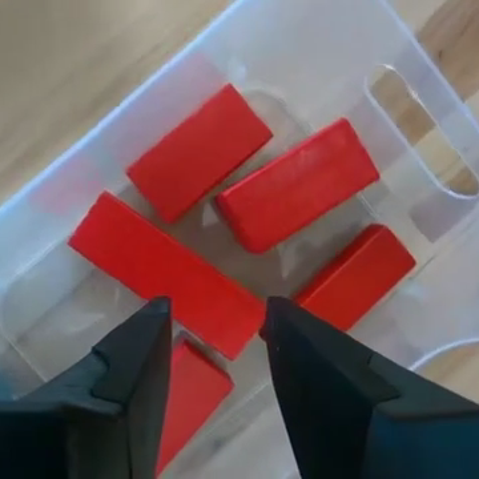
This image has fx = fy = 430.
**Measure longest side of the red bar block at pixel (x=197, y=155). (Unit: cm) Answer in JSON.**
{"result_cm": 6}

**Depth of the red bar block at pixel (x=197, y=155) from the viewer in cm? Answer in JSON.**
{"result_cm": 18}

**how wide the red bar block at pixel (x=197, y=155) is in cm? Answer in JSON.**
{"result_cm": 3}

